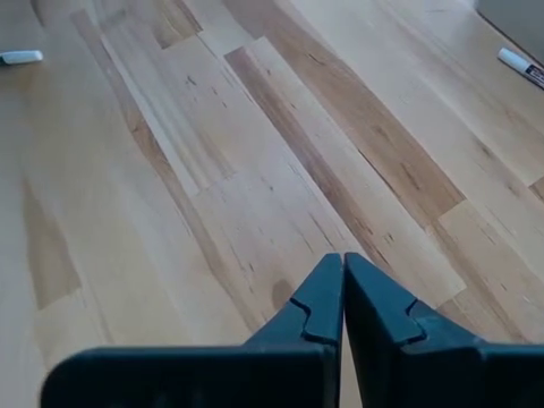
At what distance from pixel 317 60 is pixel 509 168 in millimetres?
185

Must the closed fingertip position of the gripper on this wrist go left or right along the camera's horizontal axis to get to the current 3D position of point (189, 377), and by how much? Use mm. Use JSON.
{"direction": "left", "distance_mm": 30}

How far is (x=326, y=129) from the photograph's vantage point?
0.300 m

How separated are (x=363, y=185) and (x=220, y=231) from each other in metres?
0.113

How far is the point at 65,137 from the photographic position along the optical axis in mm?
330

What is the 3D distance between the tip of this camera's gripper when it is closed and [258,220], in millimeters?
173

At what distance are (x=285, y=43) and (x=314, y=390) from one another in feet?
1.145

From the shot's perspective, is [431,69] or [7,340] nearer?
[7,340]

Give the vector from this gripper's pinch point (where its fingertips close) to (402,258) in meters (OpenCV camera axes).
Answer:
(0.070, 0.020, 0.144)

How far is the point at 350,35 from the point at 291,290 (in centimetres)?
23.9

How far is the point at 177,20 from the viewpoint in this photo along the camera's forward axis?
0.369 m

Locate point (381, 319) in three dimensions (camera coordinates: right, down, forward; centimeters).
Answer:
(2.0, 2.1, 6.6)

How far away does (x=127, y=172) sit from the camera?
0.309 meters

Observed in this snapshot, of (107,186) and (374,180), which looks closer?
(374,180)

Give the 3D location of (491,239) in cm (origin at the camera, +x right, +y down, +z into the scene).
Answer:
(15.7, 2.6, 24.8)

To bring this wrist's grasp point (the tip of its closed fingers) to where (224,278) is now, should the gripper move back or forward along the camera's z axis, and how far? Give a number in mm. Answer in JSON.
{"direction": "forward", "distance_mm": 157}

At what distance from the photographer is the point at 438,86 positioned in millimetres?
303

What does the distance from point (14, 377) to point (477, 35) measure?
45.0 centimetres

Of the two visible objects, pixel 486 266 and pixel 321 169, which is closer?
pixel 486 266

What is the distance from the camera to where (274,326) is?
0.064 m

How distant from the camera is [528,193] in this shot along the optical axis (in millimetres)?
257

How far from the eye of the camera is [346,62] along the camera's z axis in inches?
12.79

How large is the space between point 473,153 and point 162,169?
24.7cm

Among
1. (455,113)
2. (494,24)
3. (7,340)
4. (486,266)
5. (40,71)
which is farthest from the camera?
(40,71)

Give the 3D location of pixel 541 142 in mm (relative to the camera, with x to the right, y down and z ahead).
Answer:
(214, -49, 271)

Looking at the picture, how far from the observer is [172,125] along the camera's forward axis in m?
0.321

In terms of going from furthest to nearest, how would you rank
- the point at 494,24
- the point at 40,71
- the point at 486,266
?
the point at 40,71 → the point at 494,24 → the point at 486,266
